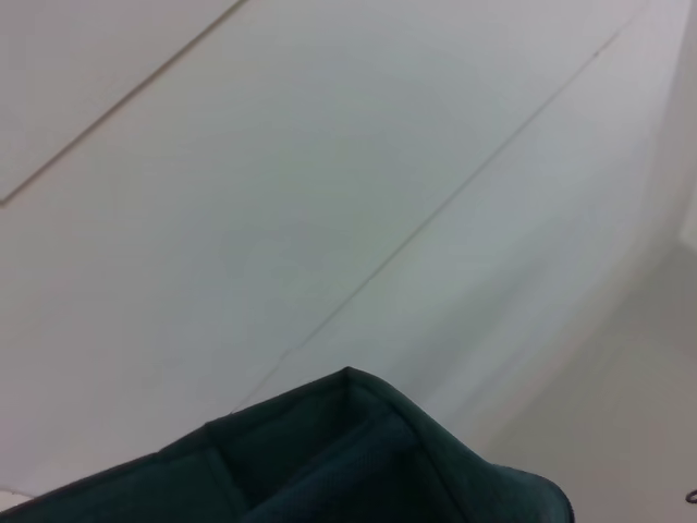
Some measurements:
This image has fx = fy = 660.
How far away does pixel x=661, y=316 sit from the point where this was shot? (Unit: centimetres) Reply in plain English. The camera is separated from pixel x=661, y=316 by 173.2 cm.
For this image, determine the depth of pixel x=532, y=240. (Unit: centimetres) Reply in plain English. From the look of it, pixel x=532, y=240 is 101.2 cm from the camera.
Can you tell how far pixel x=358, y=53 is from the camera? (Unit: centimetres) Reply in plain English. The distance from the camera to pixel x=358, y=53 is 51.3 cm.
Depth of pixel x=674, y=444 minus depth of pixel x=463, y=213? (Unit: centimetres) Reply in plain English. Depth-wise, pixel x=674, y=444 exceeds pixel x=463, y=213 by 82.1 cm.
Is pixel x=135, y=294 more distant from the camera than 60 cm? Answer yes or no. no
If you stretched a string from pixel x=463, y=213 straight to pixel x=674, y=444, how long would it be? (Unit: centimetres) Reply in plain English. The direct distance between pixel x=463, y=213 and pixel x=674, y=444 works out to 116.4 cm.
